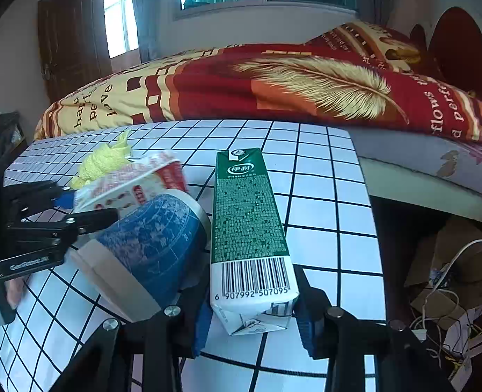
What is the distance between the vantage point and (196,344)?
0.064 m

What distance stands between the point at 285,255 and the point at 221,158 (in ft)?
0.326

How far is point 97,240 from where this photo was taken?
0.098 m

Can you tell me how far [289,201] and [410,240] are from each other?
74.3 centimetres

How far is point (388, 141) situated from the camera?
1.108 ft

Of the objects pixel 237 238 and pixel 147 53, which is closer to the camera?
pixel 237 238

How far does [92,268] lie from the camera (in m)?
0.088

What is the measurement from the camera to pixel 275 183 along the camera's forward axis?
223 millimetres

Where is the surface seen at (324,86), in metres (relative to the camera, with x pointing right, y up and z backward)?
(0.143, 0.196, -0.323)

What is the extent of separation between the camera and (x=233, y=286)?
88 millimetres

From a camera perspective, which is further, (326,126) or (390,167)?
(390,167)

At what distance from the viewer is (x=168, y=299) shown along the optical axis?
0.373ft

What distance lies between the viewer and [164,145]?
323 millimetres

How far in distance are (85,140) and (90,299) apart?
45.8 centimetres

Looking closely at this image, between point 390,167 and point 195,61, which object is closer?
point 390,167

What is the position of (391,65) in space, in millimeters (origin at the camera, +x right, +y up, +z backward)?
(564, 526, -563)

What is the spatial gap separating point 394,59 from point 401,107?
787mm
